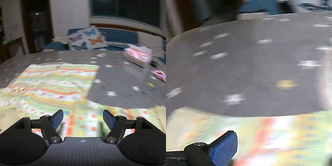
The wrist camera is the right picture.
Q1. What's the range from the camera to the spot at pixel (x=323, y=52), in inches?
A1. 13 inches

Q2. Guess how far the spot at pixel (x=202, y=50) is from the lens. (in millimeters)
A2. 481 millimeters

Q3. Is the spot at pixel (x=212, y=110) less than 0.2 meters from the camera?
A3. No

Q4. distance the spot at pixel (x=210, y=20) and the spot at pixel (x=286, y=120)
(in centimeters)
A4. 328 centimeters

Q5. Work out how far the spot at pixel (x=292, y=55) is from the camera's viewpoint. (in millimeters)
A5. 354 millimeters

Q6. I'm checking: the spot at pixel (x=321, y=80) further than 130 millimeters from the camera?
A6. Yes

